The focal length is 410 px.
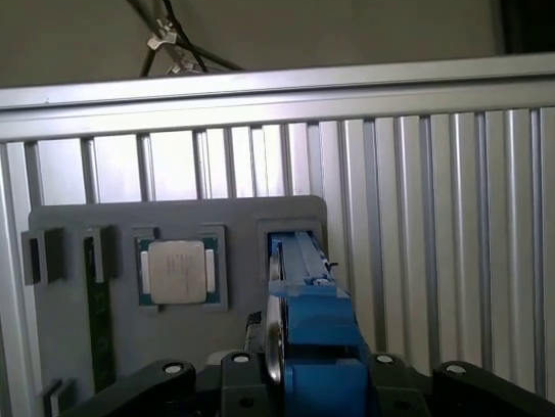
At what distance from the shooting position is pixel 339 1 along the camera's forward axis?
1.09m

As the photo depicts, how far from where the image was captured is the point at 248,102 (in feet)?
0.94

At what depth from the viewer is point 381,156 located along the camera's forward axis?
0.29 m

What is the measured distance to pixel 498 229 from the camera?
29.9cm

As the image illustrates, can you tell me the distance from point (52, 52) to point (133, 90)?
987 mm

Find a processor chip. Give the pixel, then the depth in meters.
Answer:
(178,272), 0.270 meters

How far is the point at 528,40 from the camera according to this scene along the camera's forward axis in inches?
39.93

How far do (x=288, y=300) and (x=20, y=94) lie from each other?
26.2cm

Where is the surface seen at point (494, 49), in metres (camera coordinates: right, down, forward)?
(0.585, -0.430, 1.097)

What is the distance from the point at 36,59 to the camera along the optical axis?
1063 mm

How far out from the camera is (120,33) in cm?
107.2

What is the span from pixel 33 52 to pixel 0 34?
0.10m

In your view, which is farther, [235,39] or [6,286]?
[235,39]

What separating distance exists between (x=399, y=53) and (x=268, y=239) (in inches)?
38.87

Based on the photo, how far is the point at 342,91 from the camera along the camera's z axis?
291 millimetres

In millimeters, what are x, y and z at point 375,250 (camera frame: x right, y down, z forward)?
(71, 31, 295)

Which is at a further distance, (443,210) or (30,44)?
(30,44)

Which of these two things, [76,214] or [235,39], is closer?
[76,214]
